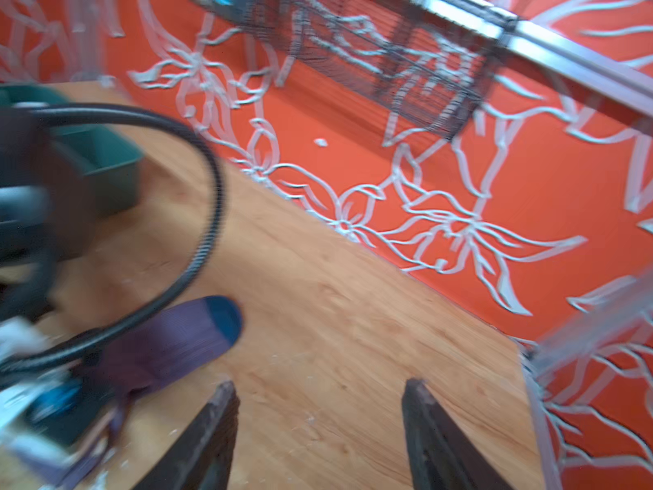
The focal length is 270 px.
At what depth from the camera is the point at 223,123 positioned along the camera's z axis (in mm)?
615

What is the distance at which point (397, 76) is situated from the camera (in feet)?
1.448

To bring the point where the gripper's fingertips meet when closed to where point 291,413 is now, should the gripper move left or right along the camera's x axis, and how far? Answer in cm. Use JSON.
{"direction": "left", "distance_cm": 3.8}

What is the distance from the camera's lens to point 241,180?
23.42 inches

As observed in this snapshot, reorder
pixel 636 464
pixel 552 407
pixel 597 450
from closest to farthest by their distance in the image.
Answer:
1. pixel 636 464
2. pixel 597 450
3. pixel 552 407

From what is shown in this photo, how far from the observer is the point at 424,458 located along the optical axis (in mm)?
82

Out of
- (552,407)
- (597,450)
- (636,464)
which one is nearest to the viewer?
(636,464)

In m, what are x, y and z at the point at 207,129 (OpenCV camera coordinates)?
(-0.284, -0.257, 0.640)

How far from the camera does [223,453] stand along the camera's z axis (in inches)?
3.22

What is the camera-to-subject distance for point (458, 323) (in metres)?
0.528

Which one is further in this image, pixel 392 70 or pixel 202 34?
pixel 202 34

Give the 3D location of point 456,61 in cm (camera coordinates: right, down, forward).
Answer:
(19.2, -25.3, 40.2)

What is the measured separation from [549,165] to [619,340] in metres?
0.294

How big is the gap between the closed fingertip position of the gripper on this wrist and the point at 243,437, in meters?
0.249

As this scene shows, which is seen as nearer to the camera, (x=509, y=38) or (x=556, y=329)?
(x=509, y=38)

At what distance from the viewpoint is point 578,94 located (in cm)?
37.5

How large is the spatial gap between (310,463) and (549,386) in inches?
19.75

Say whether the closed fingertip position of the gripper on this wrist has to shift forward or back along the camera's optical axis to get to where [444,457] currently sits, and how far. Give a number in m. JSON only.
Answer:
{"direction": "back", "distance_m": 0.028}

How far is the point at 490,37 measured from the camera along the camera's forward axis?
365 mm

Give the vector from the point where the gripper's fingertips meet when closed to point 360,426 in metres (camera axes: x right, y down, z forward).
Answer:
(0.043, 0.155, 0.240)

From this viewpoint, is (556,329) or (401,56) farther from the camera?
(556,329)

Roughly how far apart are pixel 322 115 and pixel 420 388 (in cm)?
51.7

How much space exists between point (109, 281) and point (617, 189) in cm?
71.5

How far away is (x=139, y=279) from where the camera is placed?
1.185ft

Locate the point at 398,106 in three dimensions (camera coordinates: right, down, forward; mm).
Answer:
(122, -219, 462)

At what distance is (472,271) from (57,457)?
0.595 meters

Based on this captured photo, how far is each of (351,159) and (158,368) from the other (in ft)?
1.442
